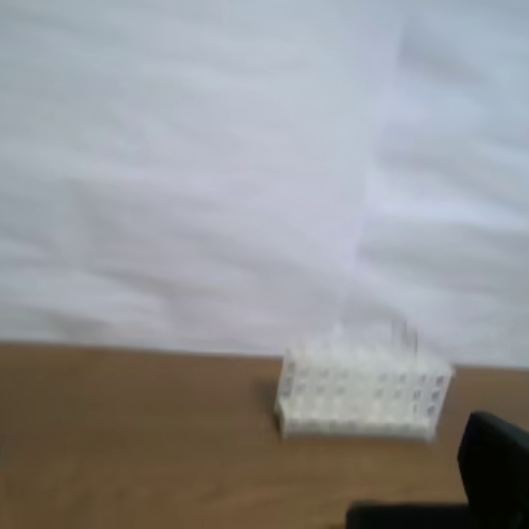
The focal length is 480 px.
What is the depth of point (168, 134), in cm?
58.8
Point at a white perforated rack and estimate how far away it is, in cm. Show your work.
Pixel: (360, 387)
Edges: (282, 379), (449, 384)
Size in pixels = √((449 − 282)² + (384 − 379)²) = 167 px
Actual size ≈ 18.6 cm
Depth = focal length × actual size ÷ size in pixels = 480 × 18.6 ÷ 167 = 53.5 cm
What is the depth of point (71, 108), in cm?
56.4
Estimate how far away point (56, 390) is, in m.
0.547
